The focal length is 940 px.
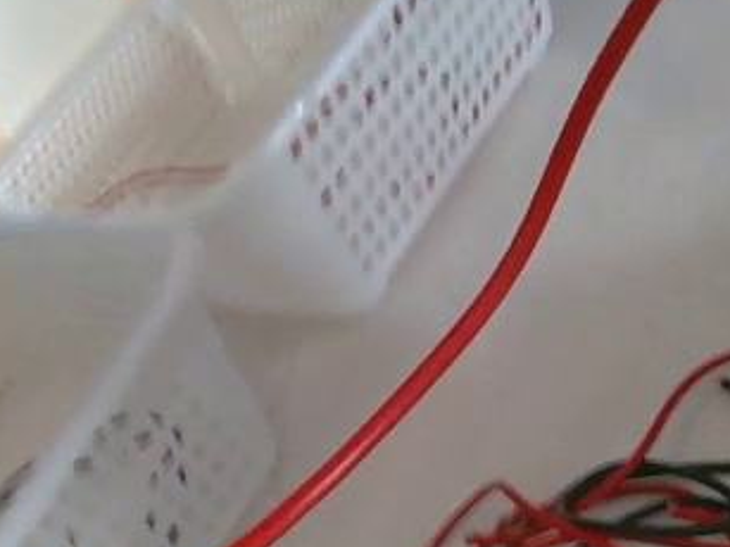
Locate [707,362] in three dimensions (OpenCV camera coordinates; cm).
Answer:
(10.4, 2.7, 28.7)

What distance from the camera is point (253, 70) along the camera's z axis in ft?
2.237

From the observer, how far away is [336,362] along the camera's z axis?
0.415m

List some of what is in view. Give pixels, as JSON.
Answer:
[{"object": "red cable", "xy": [512, 267]}]

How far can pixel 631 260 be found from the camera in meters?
0.347

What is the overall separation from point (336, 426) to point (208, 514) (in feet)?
0.213

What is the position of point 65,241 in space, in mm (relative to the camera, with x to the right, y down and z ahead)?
(-133, -14, 415)

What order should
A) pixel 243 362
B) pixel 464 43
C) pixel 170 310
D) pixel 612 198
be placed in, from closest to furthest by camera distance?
1. pixel 170 310
2. pixel 612 198
3. pixel 464 43
4. pixel 243 362

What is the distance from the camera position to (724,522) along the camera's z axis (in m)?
0.231

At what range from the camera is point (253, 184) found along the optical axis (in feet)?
1.101

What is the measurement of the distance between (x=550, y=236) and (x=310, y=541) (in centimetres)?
15.5

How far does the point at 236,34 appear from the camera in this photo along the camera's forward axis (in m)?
0.672

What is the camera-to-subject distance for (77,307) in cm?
47.6

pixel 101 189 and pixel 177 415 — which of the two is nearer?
pixel 177 415

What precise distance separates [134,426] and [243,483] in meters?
0.074

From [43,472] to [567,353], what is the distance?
0.183 meters

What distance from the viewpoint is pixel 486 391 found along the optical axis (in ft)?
1.137

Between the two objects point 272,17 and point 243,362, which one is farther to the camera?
point 272,17
